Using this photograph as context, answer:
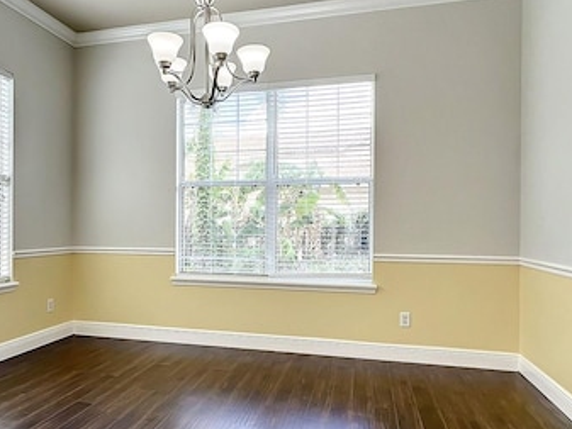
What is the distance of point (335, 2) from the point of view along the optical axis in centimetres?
397

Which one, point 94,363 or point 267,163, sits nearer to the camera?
point 94,363

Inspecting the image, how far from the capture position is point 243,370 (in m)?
3.50

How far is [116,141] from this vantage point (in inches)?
171

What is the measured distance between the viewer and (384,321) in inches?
153

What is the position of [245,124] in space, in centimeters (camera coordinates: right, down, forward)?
(-39, -80, 417)

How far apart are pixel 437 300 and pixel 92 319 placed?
3.17 metres

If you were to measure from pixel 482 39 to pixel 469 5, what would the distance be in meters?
0.29

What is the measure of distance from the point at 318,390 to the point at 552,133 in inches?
88.6

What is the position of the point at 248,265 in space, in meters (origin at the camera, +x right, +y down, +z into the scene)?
(-0.36, 0.46, 4.15)

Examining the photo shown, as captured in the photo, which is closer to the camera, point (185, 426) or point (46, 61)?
point (185, 426)

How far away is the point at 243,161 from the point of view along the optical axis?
4.17 meters

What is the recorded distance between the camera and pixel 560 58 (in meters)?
3.08

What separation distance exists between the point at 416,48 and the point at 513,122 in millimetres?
941

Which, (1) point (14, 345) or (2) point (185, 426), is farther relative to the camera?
(1) point (14, 345)

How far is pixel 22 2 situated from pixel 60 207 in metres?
1.79

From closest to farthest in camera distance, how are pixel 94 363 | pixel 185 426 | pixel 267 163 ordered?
pixel 185 426
pixel 94 363
pixel 267 163

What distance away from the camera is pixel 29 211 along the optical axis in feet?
12.5

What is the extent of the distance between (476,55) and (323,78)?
1.17m

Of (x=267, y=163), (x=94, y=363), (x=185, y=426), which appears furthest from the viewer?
(x=267, y=163)

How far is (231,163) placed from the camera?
419cm

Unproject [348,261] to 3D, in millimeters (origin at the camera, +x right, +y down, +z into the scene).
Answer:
(502, 408, 3985)

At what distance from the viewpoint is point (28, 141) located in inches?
150
